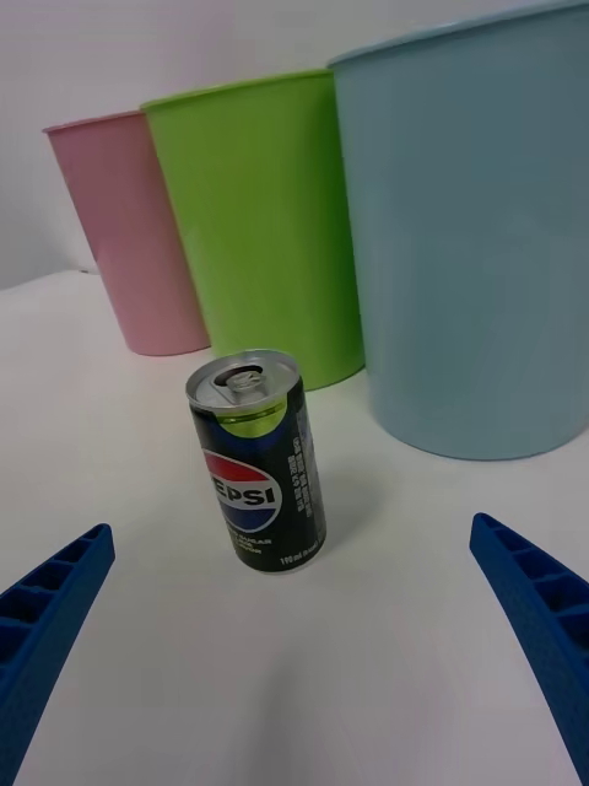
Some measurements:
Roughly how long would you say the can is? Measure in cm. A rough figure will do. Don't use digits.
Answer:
eleven centimetres
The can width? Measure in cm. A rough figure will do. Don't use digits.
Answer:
five centimetres
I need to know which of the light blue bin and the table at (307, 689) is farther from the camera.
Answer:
the light blue bin
